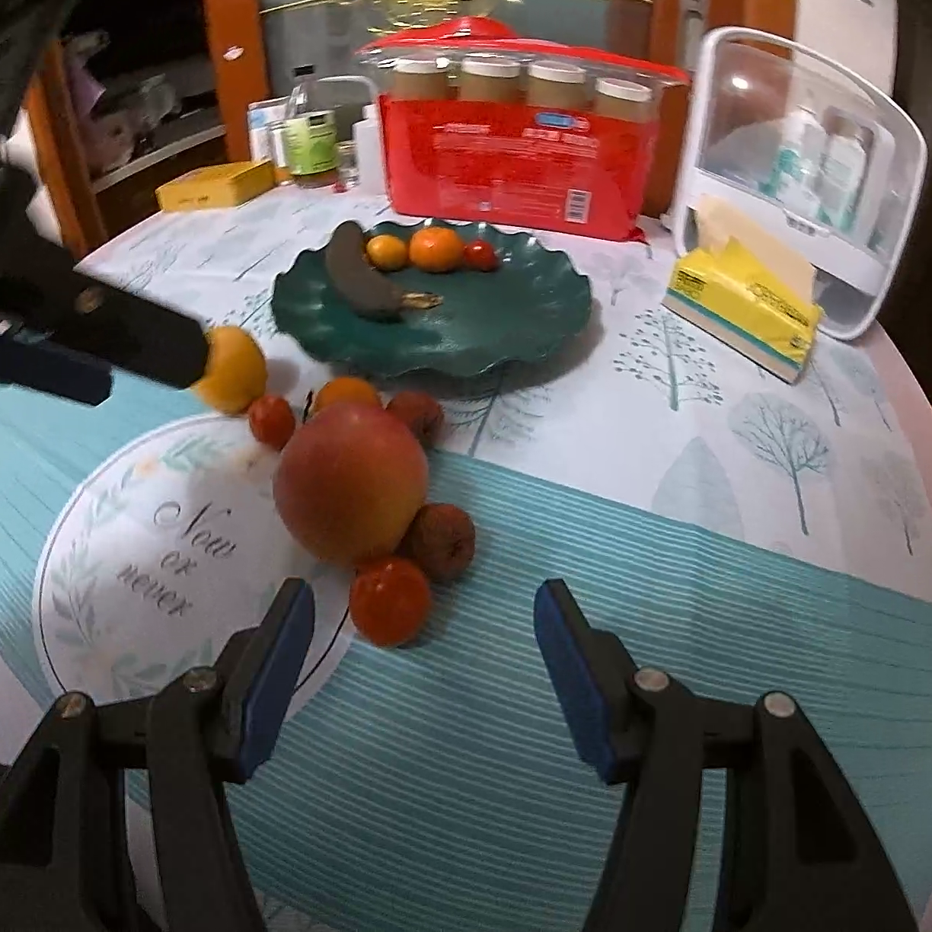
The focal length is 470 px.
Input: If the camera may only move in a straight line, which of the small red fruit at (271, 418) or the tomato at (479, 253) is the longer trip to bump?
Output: The tomato
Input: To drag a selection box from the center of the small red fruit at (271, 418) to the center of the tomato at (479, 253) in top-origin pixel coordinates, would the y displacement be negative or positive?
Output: Negative
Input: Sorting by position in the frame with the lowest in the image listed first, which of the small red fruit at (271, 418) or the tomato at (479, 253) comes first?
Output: The small red fruit
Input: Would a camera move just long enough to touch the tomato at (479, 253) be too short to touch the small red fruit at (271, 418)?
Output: No
